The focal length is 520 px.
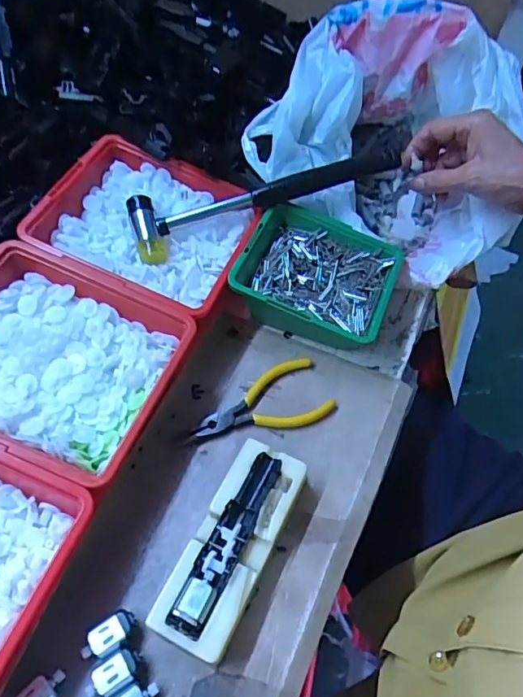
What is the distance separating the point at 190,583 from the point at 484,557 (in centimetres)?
20.9

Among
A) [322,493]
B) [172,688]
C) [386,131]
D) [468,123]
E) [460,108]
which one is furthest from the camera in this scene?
[386,131]

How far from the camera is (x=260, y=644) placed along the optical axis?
322mm

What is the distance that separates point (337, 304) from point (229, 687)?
28.1cm

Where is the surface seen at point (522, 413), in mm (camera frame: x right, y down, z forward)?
(602, 150, 1182)

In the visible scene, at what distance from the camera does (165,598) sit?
0.313m

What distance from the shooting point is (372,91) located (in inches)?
20.98

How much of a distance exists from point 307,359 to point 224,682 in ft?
0.779

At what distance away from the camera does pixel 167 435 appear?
0.400 meters

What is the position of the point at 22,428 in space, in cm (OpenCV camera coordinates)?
(-16.5, 5.5, 35.9)

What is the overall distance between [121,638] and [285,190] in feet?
1.175

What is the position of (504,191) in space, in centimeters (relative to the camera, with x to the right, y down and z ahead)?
(19.9, -12.8, 42.2)

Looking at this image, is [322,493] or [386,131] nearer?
[322,493]

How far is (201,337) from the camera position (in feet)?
1.477

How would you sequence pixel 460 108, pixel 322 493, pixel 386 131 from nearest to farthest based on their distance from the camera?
pixel 322 493 → pixel 460 108 → pixel 386 131

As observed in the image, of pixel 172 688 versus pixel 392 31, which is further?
pixel 392 31

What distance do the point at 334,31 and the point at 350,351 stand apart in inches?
12.38

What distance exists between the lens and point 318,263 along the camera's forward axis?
0.453m

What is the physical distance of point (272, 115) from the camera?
48.4cm

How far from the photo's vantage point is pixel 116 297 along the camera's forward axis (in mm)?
401

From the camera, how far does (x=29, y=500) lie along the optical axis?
33.5 cm

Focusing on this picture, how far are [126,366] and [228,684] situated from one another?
225mm

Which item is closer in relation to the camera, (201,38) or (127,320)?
(127,320)
